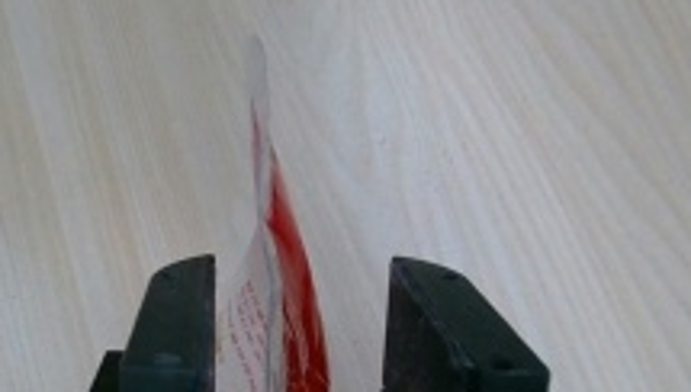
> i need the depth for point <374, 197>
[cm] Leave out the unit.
31.1
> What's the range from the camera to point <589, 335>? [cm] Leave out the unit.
30.8
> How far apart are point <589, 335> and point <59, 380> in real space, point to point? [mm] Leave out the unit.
221
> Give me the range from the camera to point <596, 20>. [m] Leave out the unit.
0.364
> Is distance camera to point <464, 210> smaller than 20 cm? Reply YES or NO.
NO
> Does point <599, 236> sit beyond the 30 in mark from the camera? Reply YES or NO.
NO
